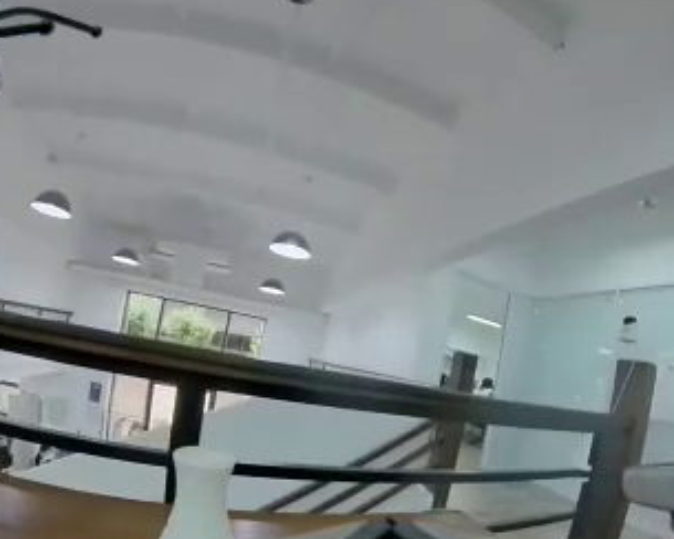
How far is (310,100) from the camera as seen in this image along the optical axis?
3.636 metres

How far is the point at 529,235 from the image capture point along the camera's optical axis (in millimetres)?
2262

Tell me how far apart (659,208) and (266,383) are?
12.687 feet

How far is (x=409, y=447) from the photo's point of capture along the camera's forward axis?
2.209 metres

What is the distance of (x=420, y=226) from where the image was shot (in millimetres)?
3605

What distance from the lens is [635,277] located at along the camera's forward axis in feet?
8.811

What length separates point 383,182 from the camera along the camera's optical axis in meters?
4.584

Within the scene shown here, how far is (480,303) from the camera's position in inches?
156.61

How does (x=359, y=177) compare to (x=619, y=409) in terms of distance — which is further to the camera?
(x=359, y=177)

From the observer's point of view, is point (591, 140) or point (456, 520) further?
point (591, 140)

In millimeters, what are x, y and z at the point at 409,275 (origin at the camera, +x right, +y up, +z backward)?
(851, -50, -3888)

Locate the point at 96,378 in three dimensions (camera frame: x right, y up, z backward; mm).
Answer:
(-4326, -1689, -5111)

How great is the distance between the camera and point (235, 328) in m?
5.563

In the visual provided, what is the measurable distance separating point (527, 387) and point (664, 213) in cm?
260.9

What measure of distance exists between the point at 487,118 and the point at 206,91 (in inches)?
115.66

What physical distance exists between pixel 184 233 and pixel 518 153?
17.292 feet

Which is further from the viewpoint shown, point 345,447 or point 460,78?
point 460,78

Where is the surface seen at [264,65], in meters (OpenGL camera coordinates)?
(-0.742, 2.059, -3.261)

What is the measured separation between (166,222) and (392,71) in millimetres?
4434

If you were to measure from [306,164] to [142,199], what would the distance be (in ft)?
9.984

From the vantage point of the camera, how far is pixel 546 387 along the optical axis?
11.101ft

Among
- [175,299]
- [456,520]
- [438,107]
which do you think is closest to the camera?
[456,520]

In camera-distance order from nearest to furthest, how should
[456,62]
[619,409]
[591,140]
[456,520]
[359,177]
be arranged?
[456,520]
[619,409]
[591,140]
[456,62]
[359,177]
